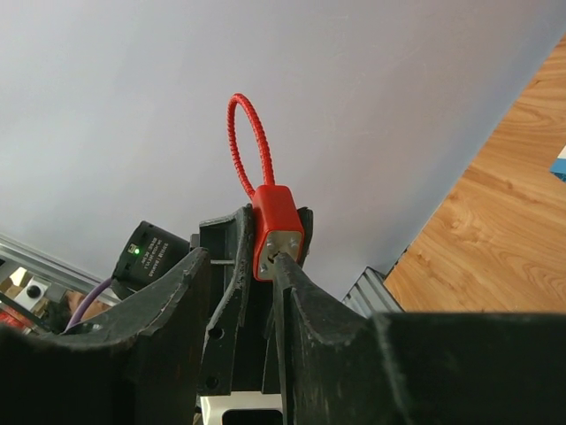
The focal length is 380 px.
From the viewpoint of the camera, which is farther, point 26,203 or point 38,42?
point 26,203

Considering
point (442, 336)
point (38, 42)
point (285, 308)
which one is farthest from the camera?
point (38, 42)

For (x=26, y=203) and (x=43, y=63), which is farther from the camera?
(x=26, y=203)

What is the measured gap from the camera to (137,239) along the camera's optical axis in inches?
11.70

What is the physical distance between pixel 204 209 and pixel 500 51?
610mm

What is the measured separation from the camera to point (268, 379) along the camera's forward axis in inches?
8.78

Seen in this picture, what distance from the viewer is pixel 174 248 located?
305 millimetres

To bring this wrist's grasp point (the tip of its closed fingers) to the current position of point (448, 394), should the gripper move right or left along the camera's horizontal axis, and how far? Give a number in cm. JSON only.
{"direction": "right", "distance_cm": 3.0}

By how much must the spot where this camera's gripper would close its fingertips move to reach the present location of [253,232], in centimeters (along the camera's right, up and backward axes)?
(0.3, 0.8, -2.3)

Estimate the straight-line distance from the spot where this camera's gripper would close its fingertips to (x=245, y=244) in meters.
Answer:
0.024

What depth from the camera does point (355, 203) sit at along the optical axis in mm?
763

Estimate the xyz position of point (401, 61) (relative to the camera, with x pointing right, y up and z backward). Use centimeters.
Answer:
(21.0, 26.7, -68.5)

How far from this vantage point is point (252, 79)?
659 mm

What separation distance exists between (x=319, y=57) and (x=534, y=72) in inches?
15.71

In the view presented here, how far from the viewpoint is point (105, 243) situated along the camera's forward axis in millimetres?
719

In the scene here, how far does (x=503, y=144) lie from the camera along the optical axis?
0.645 m

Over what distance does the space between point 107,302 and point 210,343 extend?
2.037 feet

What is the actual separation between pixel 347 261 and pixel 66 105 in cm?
60.8

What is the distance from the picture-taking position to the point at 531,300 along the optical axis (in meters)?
0.481

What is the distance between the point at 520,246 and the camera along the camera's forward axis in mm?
529

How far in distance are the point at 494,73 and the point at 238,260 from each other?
2.385 feet

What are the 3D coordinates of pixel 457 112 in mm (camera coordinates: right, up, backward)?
(325, 186, -729)

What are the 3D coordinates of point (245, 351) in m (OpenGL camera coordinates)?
(-0.023, -0.083, -0.226)

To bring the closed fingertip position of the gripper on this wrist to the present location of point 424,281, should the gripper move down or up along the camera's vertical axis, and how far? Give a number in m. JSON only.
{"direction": "down", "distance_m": 0.098}

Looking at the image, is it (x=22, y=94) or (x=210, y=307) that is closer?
(x=210, y=307)

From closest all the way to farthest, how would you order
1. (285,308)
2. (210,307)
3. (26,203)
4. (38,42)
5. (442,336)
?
(442,336) → (285,308) → (210,307) → (38,42) → (26,203)

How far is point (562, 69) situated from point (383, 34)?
279 millimetres
